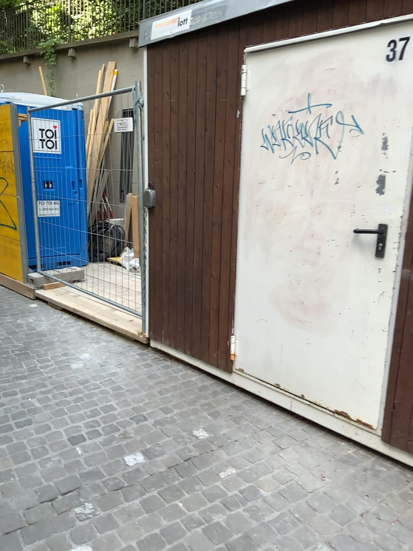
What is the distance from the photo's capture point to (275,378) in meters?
2.86

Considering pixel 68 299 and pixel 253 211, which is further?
pixel 68 299

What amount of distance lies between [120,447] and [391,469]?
1424 millimetres

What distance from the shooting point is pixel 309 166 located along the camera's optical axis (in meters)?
2.47

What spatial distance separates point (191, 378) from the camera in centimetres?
333

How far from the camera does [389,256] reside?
2.22 meters

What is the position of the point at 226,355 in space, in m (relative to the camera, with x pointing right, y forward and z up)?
(0.13, 3.13, -0.55)

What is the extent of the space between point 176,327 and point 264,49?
6.53 ft

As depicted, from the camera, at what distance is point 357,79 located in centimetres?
222

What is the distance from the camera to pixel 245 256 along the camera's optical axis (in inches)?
114

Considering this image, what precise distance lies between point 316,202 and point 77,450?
72.6 inches

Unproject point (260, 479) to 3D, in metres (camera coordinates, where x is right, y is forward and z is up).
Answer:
(0.26, 2.25, -1.01)

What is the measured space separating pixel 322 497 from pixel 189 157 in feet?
7.19

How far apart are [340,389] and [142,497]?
118cm

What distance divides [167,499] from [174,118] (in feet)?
7.80

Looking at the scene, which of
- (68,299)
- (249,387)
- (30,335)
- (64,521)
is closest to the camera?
(64,521)

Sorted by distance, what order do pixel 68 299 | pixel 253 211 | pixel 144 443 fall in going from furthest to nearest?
pixel 68 299
pixel 253 211
pixel 144 443

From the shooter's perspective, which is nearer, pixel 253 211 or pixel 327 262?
pixel 327 262

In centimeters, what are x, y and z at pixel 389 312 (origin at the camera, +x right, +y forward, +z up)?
(90, 226, -19)

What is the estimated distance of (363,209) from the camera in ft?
7.50

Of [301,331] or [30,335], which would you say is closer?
[301,331]

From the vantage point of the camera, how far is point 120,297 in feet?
15.4

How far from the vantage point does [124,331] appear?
4086 millimetres
